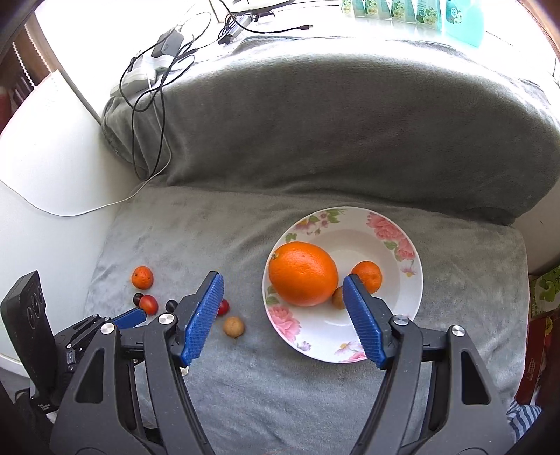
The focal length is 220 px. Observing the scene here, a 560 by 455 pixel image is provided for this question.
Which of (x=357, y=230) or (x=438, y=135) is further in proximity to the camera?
(x=357, y=230)

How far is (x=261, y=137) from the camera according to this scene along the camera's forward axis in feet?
0.89

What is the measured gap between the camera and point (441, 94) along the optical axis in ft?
0.43

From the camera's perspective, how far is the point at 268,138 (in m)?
0.27

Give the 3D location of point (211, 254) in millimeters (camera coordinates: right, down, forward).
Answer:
(-104, 50, 306)

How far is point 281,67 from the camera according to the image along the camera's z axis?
173 millimetres

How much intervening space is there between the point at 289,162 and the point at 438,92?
0.22 m

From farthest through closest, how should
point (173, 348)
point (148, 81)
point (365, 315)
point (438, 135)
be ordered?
point (148, 81) > point (438, 135) > point (365, 315) > point (173, 348)

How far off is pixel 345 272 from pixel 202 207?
253 millimetres

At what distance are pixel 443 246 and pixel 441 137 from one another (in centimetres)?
14.1

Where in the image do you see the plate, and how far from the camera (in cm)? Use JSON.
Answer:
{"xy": [354, 224], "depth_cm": 25.3}

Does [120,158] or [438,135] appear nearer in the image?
[438,135]

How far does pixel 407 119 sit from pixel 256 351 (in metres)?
0.31

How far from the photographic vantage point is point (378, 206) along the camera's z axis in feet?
0.91

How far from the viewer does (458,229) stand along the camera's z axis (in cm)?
22.7

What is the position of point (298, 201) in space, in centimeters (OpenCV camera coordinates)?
(2.4, -2.9, 31.3)

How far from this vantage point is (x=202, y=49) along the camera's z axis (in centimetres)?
37.8

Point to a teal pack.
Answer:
(459, 12)

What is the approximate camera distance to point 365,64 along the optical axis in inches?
5.70
